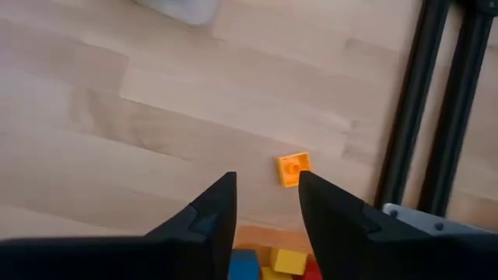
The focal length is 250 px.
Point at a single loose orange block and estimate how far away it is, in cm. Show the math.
Position in the image: (293, 168)
Edges: (278, 173), (310, 167)
Span in the image = √((310 - 278)² + (173 - 167)²) = 33 px
Actual span ≈ 3.6 cm
Depth = focal length × actual span / span in the image = 250 × 3.6 / 33 = 27.3 cm
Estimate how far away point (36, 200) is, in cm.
27.1
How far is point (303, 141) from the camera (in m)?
0.29
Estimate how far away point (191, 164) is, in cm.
28.4
